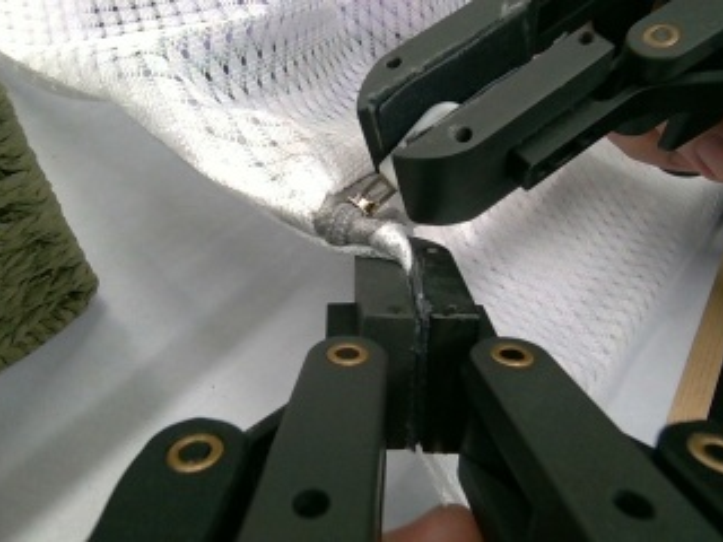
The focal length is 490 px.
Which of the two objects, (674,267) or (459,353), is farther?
(674,267)

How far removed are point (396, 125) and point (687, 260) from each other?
0.565 feet

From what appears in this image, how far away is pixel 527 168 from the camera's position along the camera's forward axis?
0.085 metres

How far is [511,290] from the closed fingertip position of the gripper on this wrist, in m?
0.078

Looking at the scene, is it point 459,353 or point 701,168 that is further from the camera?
point 701,168

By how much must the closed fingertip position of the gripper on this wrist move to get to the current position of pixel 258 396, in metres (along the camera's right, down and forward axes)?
(-0.036, 0.033, 0.025)

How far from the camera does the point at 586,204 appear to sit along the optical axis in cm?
20.6

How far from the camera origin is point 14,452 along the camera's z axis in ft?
0.380

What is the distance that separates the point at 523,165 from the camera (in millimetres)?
86

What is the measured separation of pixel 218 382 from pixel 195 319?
0.021m

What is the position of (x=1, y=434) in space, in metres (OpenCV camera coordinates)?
(-0.088, 0.040, 0.117)

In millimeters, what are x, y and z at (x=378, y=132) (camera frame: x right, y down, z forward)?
(3, -26, 93)

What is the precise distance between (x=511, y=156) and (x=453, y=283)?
24mm

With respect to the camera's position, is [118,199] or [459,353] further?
[118,199]

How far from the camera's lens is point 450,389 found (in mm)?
77

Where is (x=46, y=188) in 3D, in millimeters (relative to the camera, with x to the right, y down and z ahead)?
(-65, -17, 99)

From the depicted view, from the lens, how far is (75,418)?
0.123 meters

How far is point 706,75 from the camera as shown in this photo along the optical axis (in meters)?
0.083

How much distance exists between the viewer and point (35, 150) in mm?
163

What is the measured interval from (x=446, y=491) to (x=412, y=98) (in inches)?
3.74

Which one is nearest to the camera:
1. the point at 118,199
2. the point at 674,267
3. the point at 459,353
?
the point at 459,353

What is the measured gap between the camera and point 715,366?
0.179m

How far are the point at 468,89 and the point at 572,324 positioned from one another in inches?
4.19

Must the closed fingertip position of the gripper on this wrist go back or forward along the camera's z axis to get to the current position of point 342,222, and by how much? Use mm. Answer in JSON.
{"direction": "back", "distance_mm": 25}

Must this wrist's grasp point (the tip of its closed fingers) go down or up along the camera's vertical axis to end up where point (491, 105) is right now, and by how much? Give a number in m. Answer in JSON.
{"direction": "up", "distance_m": 0.030}

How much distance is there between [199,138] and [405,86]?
52 mm

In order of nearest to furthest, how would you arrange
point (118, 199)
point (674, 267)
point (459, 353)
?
point (459, 353)
point (118, 199)
point (674, 267)
